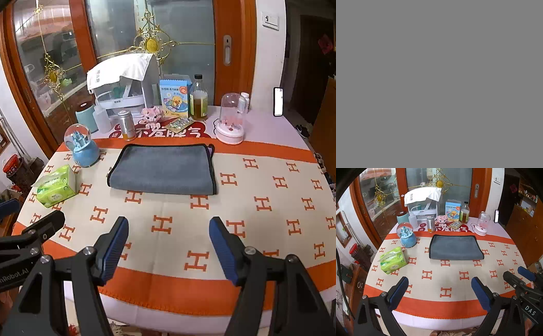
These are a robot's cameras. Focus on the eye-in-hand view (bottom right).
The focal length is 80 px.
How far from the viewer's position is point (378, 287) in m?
0.304

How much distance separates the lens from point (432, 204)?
0.537 m

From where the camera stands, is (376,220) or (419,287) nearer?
(419,287)

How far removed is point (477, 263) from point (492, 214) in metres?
0.700

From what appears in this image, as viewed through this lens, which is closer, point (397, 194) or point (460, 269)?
point (460, 269)

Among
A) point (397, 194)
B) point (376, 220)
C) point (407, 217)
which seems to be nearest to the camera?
point (407, 217)

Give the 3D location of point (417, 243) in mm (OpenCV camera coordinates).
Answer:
(-135, -75, 483)

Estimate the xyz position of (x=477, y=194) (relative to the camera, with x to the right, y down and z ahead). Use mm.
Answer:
(374, -591, 535)

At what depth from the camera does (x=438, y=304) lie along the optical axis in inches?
10.92

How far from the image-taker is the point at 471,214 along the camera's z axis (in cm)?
71.9

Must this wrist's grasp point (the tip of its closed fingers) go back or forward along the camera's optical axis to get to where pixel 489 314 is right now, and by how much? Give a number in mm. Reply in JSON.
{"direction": "back", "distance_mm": 87}

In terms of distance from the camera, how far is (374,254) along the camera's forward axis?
118.4 cm

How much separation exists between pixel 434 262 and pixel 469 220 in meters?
0.555

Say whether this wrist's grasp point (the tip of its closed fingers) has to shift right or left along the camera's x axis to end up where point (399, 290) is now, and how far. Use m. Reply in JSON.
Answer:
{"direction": "left", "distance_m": 0.048}

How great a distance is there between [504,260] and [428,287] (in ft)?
1.576

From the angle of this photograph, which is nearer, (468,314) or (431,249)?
(468,314)

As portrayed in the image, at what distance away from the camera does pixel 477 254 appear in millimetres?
394

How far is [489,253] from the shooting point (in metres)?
0.427

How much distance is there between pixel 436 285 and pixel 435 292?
1.26 inches

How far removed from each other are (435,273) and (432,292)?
0.297 ft

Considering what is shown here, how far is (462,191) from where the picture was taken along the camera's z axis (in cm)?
55.0

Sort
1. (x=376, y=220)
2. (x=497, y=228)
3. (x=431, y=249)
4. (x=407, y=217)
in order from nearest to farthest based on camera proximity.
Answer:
(x=431, y=249), (x=407, y=217), (x=497, y=228), (x=376, y=220)

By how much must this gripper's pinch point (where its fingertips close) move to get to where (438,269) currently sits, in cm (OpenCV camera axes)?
(-0.2, 3.0, 24.5)

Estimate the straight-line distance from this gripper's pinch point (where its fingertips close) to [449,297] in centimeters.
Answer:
21.9

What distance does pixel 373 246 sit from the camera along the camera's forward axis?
109.9 centimetres

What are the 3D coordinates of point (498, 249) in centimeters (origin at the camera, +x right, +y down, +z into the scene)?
(41.5, -4.5, 44.9)

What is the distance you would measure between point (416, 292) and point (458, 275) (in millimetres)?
202
